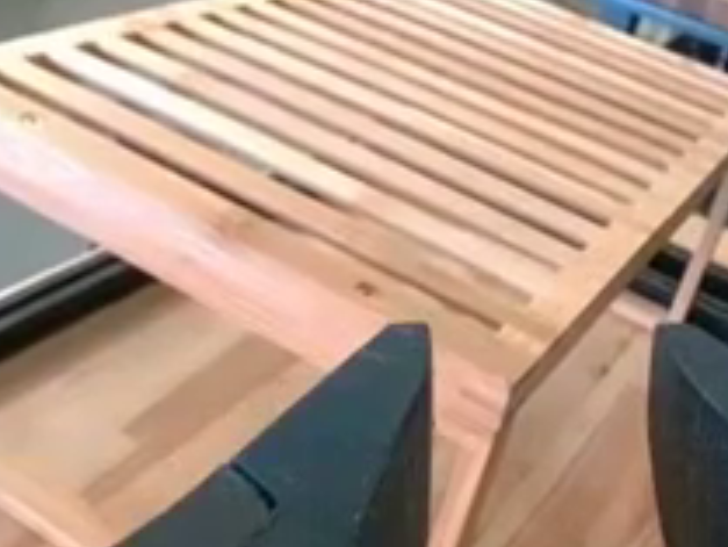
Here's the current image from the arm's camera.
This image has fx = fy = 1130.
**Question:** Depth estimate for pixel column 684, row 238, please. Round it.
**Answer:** 81 centimeters

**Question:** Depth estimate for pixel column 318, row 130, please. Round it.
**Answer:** 45 centimeters

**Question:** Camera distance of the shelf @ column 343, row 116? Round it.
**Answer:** 47 centimeters

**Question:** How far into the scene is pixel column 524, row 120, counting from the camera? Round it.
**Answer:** 51 centimeters

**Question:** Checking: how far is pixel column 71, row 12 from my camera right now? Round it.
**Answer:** 326 centimeters

